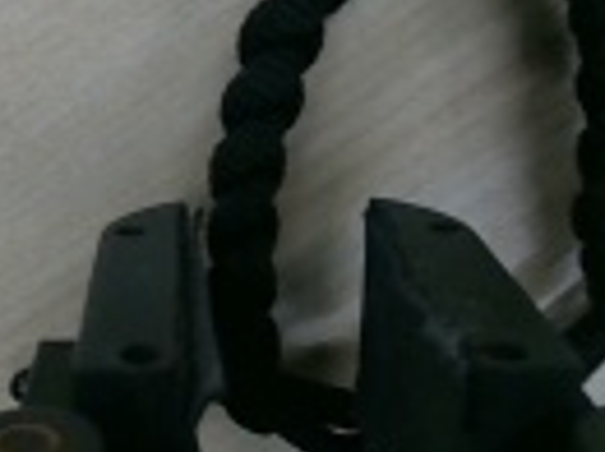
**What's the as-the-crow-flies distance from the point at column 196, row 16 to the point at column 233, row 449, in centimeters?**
5.3 centimeters

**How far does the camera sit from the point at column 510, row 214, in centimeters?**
12.1 centimeters

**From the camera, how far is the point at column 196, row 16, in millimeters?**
111 millimeters

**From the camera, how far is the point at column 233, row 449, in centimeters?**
12.4 centimeters

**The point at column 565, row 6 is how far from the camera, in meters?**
0.116 meters

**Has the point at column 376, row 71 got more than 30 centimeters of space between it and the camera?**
no

